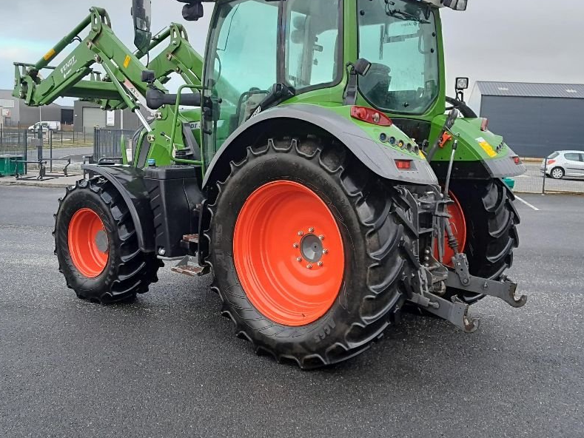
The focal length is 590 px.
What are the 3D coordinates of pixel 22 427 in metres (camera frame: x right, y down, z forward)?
(-1.47, 1.14, 3.24)

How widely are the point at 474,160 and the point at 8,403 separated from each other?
3.78m

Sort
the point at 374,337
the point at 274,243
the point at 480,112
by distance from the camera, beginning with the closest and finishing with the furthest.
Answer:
the point at 374,337 < the point at 274,243 < the point at 480,112

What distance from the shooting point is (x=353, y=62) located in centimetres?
406

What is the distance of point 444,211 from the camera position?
4.43 metres

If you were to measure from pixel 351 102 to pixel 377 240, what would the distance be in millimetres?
1022

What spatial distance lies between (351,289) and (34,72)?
18.0 ft

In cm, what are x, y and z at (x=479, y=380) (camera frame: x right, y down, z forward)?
(125, 108, 397)

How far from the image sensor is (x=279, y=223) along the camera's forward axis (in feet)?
14.5

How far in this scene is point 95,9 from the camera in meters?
6.24

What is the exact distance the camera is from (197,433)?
3211 mm

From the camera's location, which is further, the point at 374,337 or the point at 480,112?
the point at 480,112

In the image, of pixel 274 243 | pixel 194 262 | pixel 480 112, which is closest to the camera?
pixel 274 243

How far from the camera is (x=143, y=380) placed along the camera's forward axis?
3858mm

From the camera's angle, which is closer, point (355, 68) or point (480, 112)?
point (355, 68)

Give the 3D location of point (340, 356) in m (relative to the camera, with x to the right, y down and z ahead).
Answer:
(0.31, 0.88, 3.78)

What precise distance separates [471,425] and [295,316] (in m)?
1.36

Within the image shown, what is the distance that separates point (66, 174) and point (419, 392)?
63.3ft

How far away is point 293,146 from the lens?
3.91 m

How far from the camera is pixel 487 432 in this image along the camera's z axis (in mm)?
3306

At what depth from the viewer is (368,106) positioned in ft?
14.1

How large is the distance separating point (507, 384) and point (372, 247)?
134 cm

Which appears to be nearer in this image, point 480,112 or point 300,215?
point 300,215
